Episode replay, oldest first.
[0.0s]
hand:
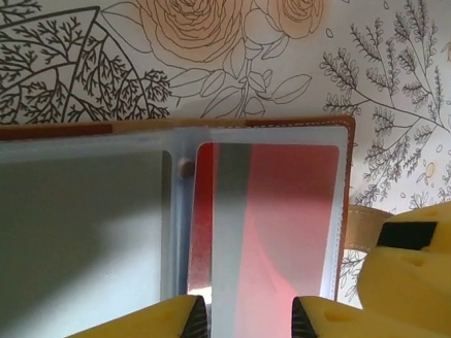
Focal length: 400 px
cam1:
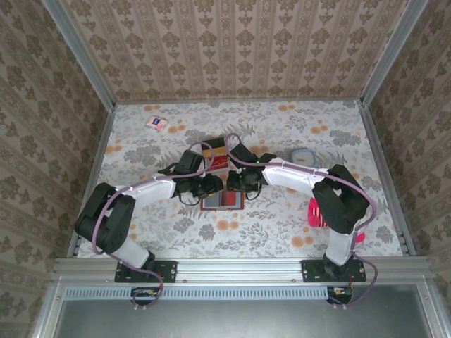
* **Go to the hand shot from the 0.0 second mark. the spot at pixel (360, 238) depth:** 17.1 cm.
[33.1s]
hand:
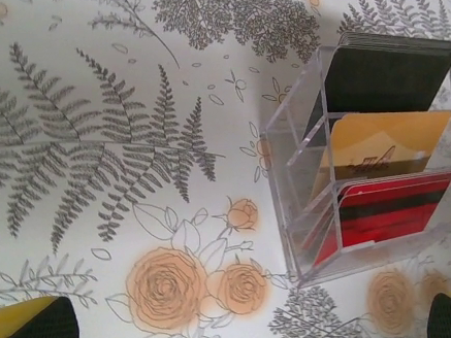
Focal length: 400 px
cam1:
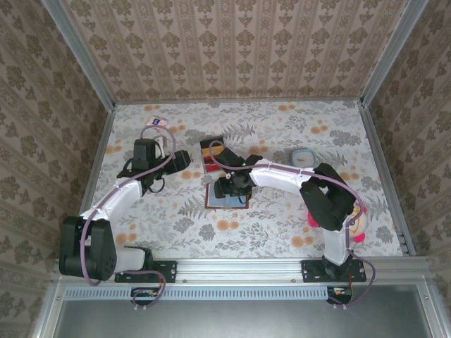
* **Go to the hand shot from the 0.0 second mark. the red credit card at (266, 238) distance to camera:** 13.7 cm.
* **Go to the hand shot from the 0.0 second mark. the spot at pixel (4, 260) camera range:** 9.7 cm.
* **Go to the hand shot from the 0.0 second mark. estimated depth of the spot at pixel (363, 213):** 17.0 cm.
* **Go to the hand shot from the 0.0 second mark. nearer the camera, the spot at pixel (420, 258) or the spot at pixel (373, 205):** The spot at pixel (420, 258).
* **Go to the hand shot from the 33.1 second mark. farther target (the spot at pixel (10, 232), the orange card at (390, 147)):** The orange card at (390, 147).
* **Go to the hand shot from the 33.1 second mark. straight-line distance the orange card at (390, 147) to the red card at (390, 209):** 3.4 cm.
